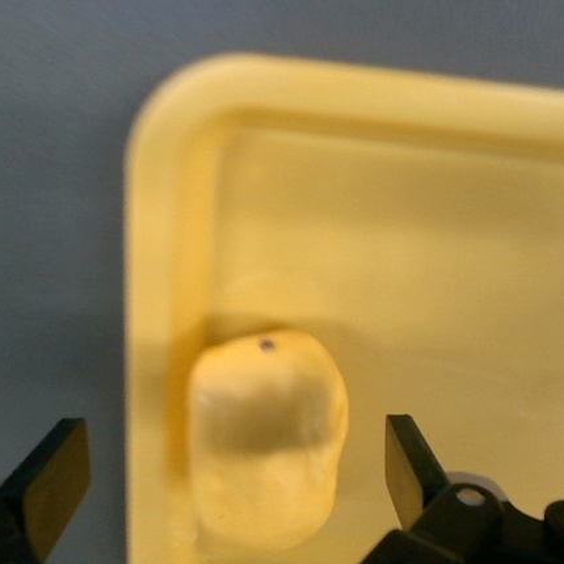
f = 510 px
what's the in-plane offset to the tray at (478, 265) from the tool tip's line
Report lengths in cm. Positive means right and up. (9.1, 5.6)
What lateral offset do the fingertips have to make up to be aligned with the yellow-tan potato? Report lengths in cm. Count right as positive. 1.0
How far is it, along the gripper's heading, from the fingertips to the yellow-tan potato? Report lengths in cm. 1.7
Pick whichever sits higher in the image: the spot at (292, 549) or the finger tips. the finger tips
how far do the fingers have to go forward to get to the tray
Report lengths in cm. 3.7
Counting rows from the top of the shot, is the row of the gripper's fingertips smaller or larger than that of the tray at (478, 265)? larger
